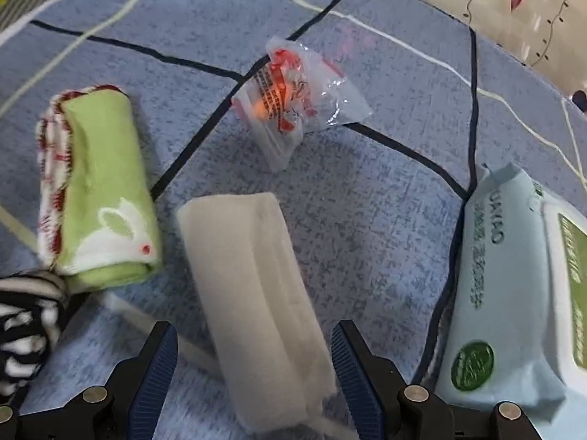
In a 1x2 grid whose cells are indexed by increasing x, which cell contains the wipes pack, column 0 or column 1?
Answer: column 1
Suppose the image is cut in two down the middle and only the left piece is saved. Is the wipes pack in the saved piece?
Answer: no
